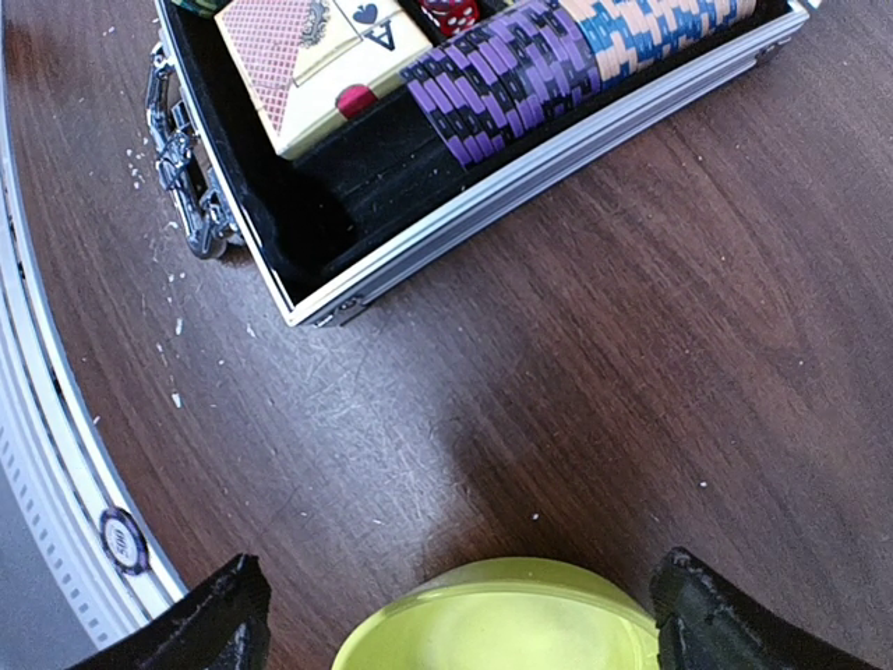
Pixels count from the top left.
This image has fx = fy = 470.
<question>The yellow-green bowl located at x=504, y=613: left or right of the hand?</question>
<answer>right</answer>
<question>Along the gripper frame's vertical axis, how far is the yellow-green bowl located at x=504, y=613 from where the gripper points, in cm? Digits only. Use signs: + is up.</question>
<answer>-6.8</answer>
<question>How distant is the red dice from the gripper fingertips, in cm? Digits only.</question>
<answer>17.5</answer>
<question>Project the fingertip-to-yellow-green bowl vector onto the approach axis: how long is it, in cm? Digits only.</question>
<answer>3.5</answer>
